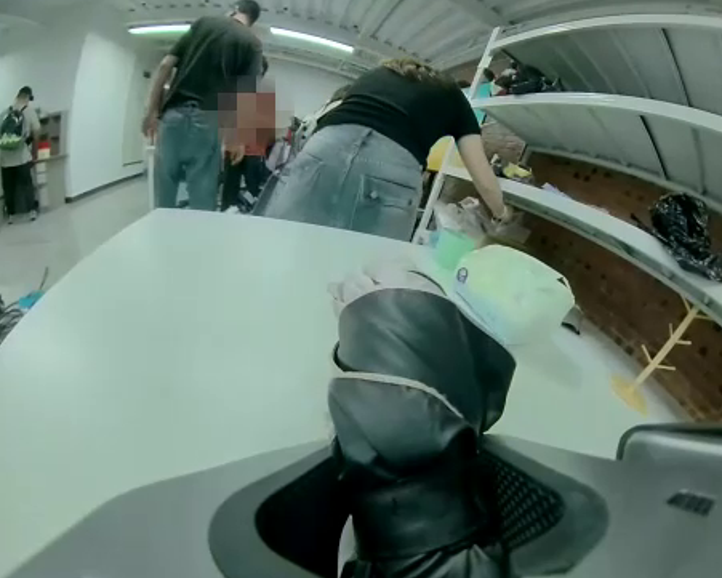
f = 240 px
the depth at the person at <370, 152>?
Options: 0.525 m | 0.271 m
0.525 m
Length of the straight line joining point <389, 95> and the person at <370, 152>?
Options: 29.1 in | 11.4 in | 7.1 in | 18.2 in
7.1 in
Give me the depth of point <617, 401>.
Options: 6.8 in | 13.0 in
6.8 in
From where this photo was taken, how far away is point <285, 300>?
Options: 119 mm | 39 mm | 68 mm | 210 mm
210 mm
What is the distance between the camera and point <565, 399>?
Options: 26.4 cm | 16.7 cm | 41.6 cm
16.7 cm
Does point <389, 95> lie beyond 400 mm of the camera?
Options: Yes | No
Yes
